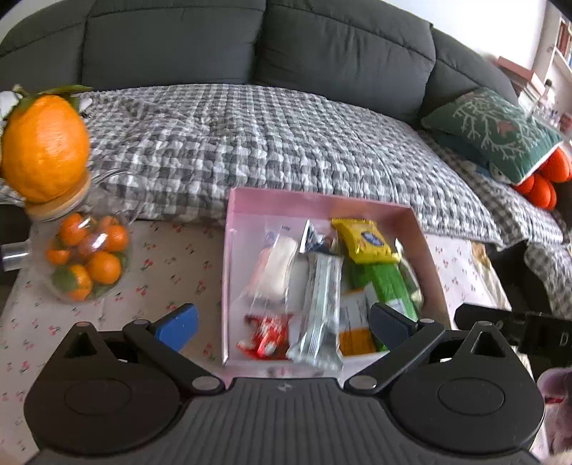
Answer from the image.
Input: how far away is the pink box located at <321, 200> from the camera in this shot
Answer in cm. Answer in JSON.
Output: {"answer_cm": 32.8}
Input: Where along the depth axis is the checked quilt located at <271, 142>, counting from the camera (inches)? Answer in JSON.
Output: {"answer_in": 15.1}
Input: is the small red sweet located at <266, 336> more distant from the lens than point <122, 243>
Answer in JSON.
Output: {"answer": false}
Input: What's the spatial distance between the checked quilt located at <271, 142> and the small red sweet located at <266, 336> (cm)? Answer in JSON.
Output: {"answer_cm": 28.5}
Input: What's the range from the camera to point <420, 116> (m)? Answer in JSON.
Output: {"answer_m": 0.752}
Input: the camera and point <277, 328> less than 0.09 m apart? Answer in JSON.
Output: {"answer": false}
